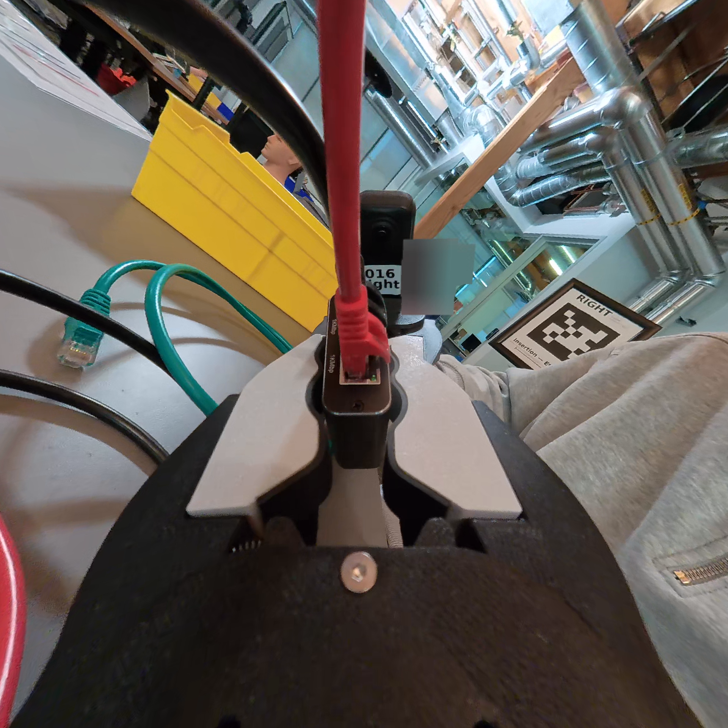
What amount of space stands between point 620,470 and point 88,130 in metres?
0.658

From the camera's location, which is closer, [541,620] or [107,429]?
[541,620]

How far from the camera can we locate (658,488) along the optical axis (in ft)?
0.820

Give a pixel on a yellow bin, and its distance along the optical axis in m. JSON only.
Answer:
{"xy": [220, 212], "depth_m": 0.323}

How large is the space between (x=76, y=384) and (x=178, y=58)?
4133 millimetres

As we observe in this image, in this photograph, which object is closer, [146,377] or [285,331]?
[146,377]

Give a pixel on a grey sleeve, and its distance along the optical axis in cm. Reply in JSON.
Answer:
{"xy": [590, 433], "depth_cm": 30.3}

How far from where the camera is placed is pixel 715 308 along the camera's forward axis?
2.369 meters

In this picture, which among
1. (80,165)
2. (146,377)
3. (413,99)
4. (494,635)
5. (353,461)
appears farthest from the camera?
(413,99)

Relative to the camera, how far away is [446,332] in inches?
166.80

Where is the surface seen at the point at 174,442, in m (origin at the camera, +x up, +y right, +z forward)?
(-0.039, -0.093, 0.151)

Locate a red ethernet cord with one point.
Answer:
[341,157]

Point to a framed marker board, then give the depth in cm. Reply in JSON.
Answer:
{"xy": [571, 331], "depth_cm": 82.2}

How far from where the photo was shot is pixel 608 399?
324 mm

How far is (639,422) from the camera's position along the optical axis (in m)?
0.282

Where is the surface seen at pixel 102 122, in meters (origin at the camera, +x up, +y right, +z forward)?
(0.319, -0.346, 0.404)

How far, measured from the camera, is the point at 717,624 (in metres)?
0.183

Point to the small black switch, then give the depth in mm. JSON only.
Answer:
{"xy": [356, 429], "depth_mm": 96}

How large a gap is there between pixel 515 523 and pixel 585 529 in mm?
13

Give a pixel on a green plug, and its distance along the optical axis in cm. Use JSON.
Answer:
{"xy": [79, 339], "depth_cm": 13.8}

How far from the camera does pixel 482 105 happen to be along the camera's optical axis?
144.79 inches

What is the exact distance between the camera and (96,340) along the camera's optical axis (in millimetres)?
146

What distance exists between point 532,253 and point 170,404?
4.463 metres
